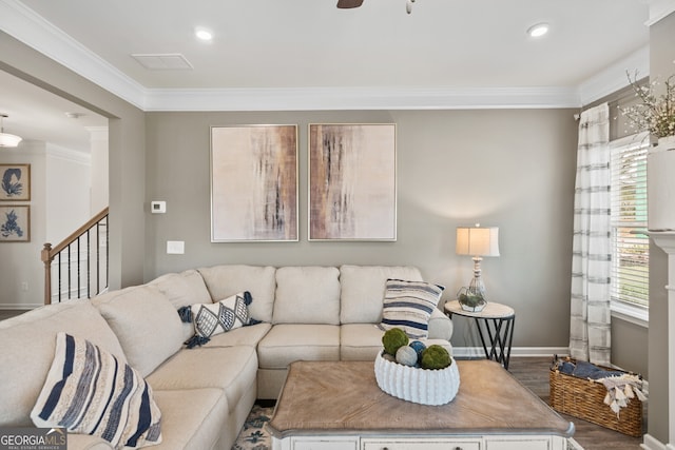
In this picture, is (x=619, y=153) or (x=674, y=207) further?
(x=619, y=153)

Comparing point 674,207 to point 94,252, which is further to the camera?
point 94,252

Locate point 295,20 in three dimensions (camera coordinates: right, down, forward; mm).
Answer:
(-273, -1340, 2152)

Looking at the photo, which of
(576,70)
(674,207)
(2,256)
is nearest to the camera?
(674,207)

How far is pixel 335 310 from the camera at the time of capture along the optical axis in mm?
2971

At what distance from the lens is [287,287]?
9.94 ft

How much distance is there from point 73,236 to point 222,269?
1.82 metres

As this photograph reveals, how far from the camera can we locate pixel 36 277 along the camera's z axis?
202 inches

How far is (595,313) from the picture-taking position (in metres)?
2.94

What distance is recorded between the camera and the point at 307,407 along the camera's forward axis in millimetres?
1527

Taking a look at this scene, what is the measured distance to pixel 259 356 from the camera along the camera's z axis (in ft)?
7.93

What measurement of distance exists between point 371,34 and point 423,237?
1.92m

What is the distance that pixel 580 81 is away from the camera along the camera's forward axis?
3096 millimetres

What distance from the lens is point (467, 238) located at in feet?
9.68

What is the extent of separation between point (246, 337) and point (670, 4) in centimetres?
342

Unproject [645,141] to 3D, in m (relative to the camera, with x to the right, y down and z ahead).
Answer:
(2.49, -0.67, 2.65)

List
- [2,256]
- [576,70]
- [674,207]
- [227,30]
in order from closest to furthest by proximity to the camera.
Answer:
[674,207] → [227,30] → [576,70] → [2,256]

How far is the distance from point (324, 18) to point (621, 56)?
7.94 feet

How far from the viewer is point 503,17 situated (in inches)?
84.0

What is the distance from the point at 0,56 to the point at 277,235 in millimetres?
2262

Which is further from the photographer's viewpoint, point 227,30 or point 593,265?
point 593,265

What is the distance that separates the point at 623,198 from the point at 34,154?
7689mm

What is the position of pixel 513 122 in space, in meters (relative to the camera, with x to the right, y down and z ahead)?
(1.78, -1.04, 3.33)
